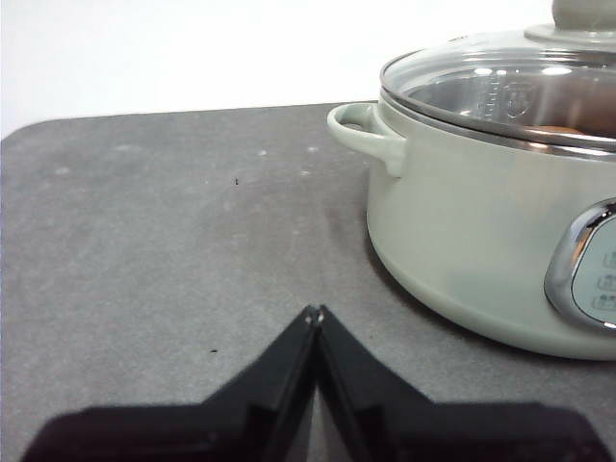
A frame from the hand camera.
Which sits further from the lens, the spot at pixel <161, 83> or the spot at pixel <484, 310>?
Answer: The spot at pixel <161, 83>.
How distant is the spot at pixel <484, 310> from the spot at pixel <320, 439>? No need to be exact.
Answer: 11 cm.
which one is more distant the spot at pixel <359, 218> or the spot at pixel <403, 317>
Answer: The spot at pixel <359, 218>.
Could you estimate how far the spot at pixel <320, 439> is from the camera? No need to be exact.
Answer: 23 cm.
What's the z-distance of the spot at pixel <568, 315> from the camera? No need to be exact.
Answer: 22 cm.
